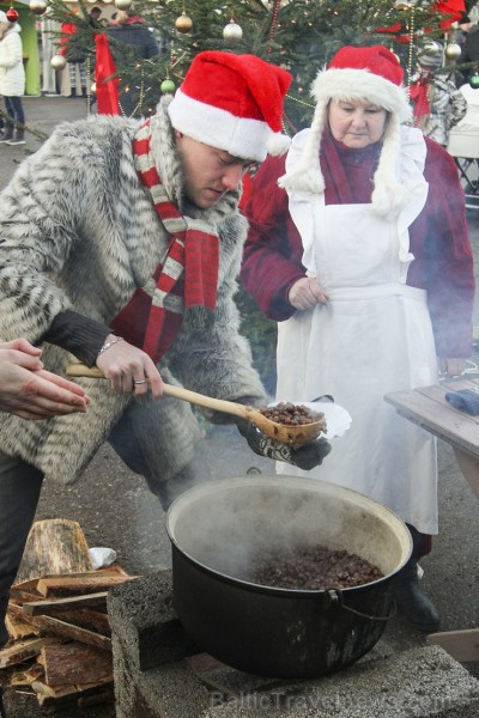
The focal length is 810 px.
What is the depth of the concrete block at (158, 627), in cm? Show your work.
Edge pixels: (134, 579), (165, 666)
Physical size ~ 30.3 cm
Size in the image = sqrt((165 - 134)**2 + (666 - 579)**2) = 92 px
Depth = focal length * physical size / size in the image = 810 * 30.3 / 92 = 266.8 cm
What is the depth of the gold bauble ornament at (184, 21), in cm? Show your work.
Edge pixels: (177, 17), (190, 30)
Physical size ~ 10.5 cm
Size in the image = sqrt((190 - 177)**2 + (30 - 17)**2) = 18 px
Depth = focal length * physical size / size in the image = 810 * 10.5 / 18 = 472.5 cm
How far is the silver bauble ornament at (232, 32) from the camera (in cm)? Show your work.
Edge pixels: (232, 20), (232, 41)
Physical size ~ 11.5 cm
Size in the image = 41 - 20 = 21 px
Depth = focal length * physical size / size in the image = 810 * 11.5 / 21 = 443.6 cm
